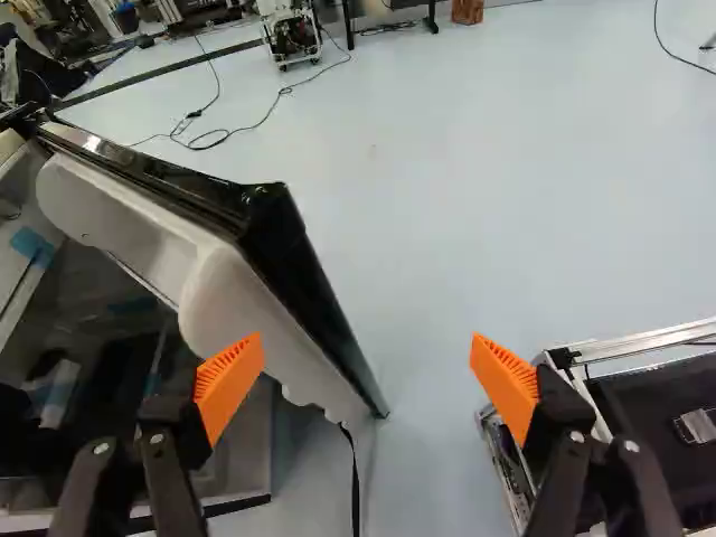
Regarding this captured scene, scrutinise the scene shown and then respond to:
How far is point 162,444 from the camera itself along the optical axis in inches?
3.89

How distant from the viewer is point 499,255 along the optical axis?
1097 millimetres

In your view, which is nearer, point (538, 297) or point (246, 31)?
point (538, 297)

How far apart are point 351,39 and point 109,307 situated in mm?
3366

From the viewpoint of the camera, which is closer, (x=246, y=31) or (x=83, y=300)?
(x=83, y=300)

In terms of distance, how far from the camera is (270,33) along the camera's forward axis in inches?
95.76

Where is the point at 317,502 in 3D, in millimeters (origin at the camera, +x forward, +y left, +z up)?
(695, 137, -586)

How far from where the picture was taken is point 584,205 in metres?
1.196

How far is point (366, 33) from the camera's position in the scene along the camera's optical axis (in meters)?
2.978

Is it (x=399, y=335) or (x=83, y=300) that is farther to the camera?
(x=399, y=335)

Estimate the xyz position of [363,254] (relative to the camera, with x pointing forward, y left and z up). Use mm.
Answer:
(1173, 27, 112)

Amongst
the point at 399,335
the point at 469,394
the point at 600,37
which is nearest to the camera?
the point at 469,394

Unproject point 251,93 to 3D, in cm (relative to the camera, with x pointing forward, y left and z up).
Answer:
(244.4, 109.3, 173.0)

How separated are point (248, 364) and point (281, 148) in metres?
1.968

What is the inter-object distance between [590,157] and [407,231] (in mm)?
1073

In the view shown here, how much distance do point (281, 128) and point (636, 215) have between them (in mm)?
2167

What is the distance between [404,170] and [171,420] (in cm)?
156.3

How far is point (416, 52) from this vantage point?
96.88 inches

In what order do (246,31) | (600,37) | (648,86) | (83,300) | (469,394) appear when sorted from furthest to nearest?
(246,31) > (600,37) > (648,86) > (469,394) > (83,300)

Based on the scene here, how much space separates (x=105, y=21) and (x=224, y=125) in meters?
5.706

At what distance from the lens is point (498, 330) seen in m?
0.916

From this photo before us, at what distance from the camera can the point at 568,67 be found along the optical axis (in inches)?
76.36

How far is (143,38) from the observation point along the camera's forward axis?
4.209m
